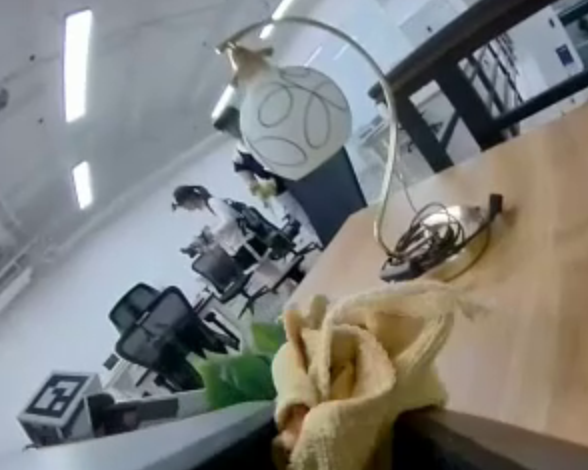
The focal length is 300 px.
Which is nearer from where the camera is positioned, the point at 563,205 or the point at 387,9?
the point at 563,205

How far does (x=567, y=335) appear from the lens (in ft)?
0.57

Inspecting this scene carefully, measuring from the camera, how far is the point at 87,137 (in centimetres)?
405.7

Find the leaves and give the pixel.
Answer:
[233, 379]

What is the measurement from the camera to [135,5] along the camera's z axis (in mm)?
2755

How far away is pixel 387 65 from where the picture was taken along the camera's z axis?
4.38m

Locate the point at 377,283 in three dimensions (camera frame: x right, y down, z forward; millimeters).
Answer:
(137, 80, 482)

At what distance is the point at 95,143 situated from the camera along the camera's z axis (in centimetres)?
435.8

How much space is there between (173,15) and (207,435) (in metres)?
4.58

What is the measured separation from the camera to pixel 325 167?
1.23 m

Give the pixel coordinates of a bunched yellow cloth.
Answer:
[345,415]

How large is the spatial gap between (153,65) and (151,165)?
189.2 cm

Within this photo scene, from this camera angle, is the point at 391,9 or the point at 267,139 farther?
the point at 391,9

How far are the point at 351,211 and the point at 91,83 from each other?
12.768 ft

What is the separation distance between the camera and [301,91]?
299mm

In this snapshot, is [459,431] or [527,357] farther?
[527,357]

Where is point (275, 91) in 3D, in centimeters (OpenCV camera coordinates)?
(-2.2, -15.1, 30.4)

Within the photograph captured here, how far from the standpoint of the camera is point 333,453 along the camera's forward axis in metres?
0.07

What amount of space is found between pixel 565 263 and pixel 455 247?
135 millimetres
